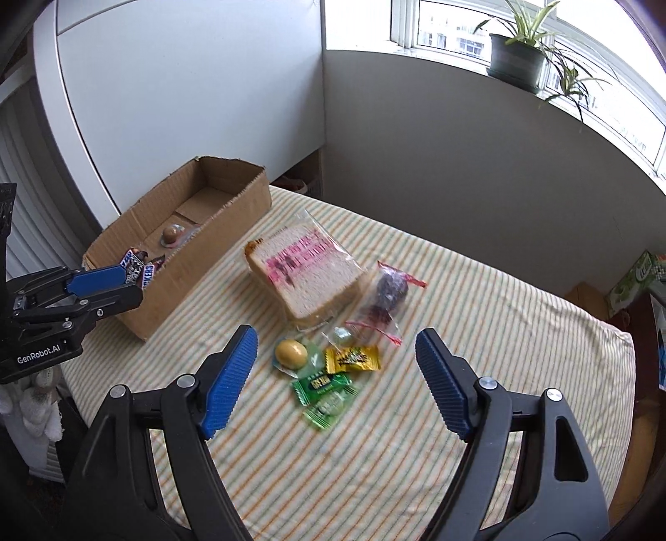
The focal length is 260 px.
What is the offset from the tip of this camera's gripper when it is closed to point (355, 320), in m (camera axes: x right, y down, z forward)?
(0.019, 0.019, 0.114)

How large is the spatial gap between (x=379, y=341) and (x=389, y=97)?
0.601 m

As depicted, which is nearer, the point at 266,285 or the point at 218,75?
the point at 266,285

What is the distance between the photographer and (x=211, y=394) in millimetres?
66

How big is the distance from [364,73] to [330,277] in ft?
1.945

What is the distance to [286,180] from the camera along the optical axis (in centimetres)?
81.2

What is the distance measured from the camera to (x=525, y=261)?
0.640 meters

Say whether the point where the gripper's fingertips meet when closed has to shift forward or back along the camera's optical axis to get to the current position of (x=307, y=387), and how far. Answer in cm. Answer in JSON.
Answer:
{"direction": "forward", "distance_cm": 7.1}

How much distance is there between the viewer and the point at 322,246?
0.825 ft

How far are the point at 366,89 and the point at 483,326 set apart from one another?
0.629 m

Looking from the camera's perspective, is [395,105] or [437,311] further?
[395,105]

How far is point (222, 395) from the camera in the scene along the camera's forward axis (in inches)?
2.80

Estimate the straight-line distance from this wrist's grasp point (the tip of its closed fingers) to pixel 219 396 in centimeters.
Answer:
7.1

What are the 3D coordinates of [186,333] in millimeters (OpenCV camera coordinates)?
(-157, 75, 231)

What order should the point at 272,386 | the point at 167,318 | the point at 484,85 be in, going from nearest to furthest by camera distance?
the point at 272,386, the point at 167,318, the point at 484,85

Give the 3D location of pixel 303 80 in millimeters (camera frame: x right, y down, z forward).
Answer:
(-81, -470, 539)

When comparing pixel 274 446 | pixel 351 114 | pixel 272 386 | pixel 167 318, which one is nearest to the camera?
pixel 274 446

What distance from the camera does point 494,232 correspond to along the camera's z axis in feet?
2.127

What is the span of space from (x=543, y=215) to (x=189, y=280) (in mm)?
790

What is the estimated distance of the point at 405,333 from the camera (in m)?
0.234

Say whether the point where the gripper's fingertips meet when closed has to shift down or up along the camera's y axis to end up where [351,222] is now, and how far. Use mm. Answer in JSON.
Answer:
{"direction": "up", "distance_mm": 88}

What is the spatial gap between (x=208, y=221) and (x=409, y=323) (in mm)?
232

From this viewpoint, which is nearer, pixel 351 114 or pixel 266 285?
pixel 266 285

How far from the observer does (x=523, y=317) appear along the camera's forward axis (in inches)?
9.13

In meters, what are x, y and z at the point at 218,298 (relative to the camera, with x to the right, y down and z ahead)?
(-0.128, 0.040, 0.261)

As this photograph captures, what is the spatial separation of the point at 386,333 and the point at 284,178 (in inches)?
28.03

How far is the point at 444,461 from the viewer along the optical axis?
152 mm
